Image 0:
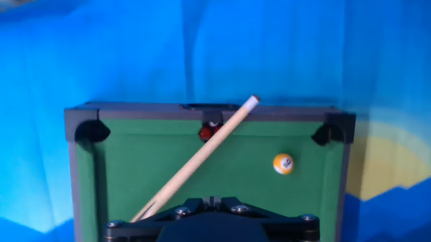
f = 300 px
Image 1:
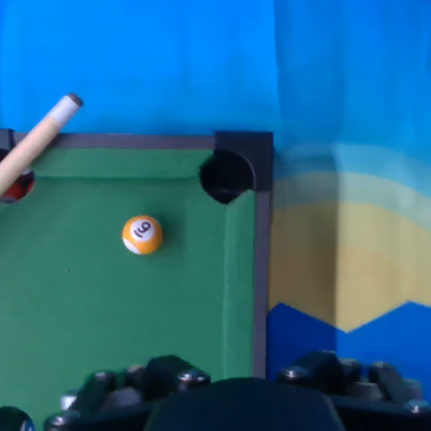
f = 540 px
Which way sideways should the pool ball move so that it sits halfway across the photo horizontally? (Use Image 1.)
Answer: Right
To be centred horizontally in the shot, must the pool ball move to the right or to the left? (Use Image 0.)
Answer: Left
